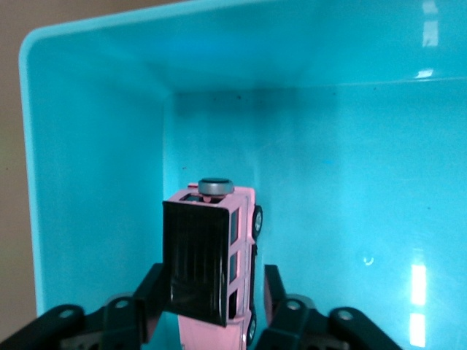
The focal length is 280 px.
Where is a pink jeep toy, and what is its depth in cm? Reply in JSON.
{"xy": [213, 218], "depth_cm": 14.9}
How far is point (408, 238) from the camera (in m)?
0.169
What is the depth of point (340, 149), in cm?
17.7
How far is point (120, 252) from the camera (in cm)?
18.2
